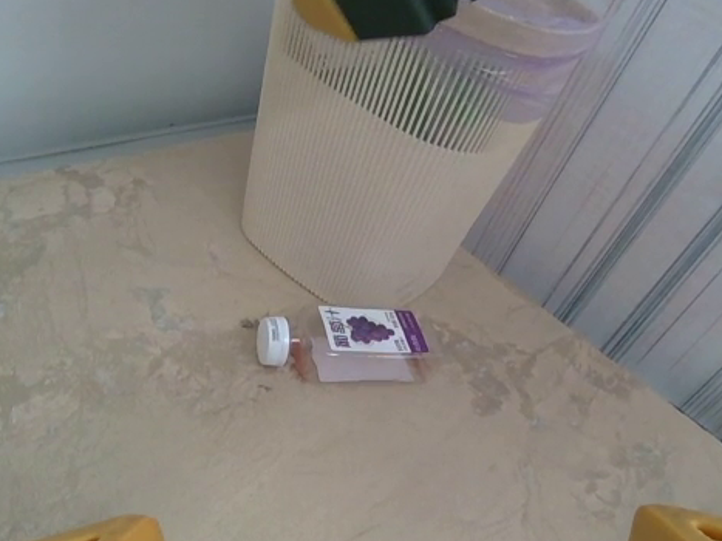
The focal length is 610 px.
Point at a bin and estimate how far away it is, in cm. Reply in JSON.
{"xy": [364, 166], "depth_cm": 47.4}
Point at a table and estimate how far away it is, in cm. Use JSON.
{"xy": [85, 351], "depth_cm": 45.5}
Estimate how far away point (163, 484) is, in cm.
40.1
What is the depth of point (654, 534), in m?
0.085
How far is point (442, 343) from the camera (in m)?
0.611
